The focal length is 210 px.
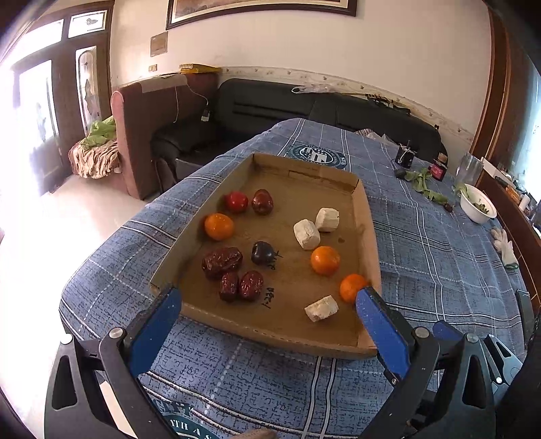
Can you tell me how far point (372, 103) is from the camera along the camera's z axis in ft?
3.721

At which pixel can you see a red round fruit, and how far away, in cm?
(237,202), 27.3 cm

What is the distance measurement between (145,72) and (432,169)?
294.1 centimetres

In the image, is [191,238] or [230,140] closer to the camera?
[191,238]

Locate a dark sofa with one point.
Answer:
(271, 101)

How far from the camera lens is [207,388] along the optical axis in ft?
0.360

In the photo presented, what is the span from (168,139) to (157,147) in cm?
14.5

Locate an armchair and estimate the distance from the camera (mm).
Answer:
[142,135], 1149 mm

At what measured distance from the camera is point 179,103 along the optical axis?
126.4cm

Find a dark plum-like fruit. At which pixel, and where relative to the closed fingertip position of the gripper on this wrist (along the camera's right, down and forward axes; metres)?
(263, 252), offset (-0.006, -0.008, 0.087)

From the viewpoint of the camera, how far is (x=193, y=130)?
1298 millimetres

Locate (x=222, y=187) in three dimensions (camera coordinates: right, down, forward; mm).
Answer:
(-64, -55, 281)

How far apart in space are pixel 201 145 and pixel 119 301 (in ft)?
4.551

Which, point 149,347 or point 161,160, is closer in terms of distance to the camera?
point 149,347

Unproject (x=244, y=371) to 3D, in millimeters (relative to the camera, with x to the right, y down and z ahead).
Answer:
(-19, 110, 130)

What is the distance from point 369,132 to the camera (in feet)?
3.444

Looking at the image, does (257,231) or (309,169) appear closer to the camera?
(257,231)

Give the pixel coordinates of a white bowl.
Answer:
(477, 199)

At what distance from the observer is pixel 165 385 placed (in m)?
0.108

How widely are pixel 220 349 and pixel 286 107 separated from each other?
149.8cm

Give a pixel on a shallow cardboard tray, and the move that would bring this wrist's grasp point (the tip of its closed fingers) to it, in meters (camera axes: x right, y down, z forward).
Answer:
[369,216], offset (0.136, -0.049, 0.129)

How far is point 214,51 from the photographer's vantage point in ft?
4.524

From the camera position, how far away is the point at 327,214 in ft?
0.851
